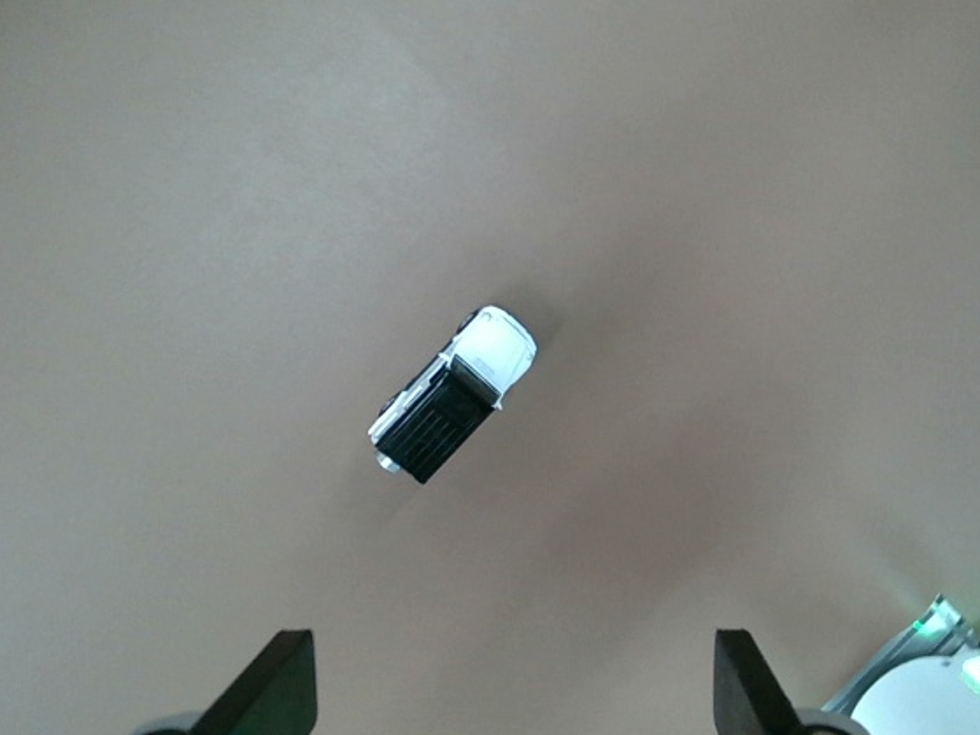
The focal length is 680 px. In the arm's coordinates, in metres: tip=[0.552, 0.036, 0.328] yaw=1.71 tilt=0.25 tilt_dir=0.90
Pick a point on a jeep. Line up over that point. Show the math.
Jeep: at (451, 399)
Where the gripper would land: (463, 362)
Gap right in the picture ≈ -0.010 m
Gap up in the picture ≈ -0.021 m
Picture right, in the arm's axes = (cos(yaw), sin(yaw)) = (cos(1.71), sin(1.71)) = (-0.139, 0.990)
Picture up, in the arm's axes = (-sin(yaw), cos(yaw)) = (-0.990, -0.139)
Move = gap right × picture right + gap up × picture up = -0.010 × (-0.139, 0.990) + (-0.021) × (-0.990, -0.139) = (0.022, -0.007) m
Target = tip + move = (0.552, 0.036) + (0.022, -0.007) = (0.574, 0.029) m
Length of the move = √(0.022² + (-0.007)²) = 0.023 m
Already lined up (within 0.02 m)? 0.023 ≥ 0.02, so no
